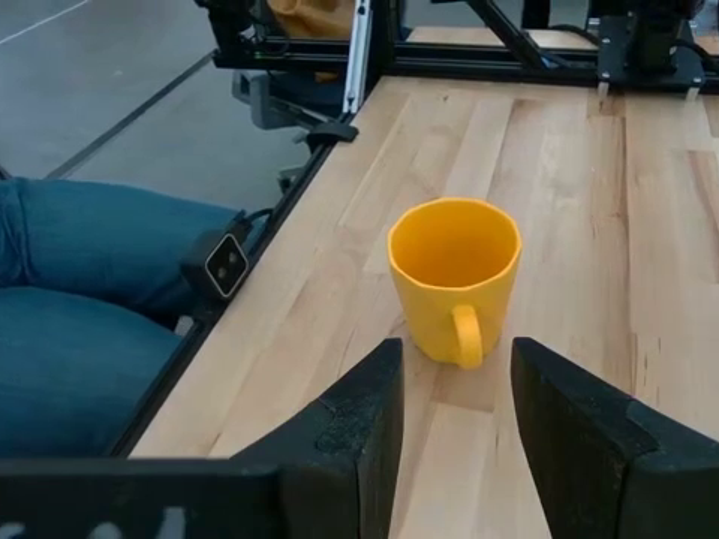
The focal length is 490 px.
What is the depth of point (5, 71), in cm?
281.3
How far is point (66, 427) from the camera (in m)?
0.471
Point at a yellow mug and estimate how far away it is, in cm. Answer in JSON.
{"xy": [453, 238], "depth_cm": 36.5}
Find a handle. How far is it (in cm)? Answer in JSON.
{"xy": [466, 319], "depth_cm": 29.9}
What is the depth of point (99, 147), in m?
2.184
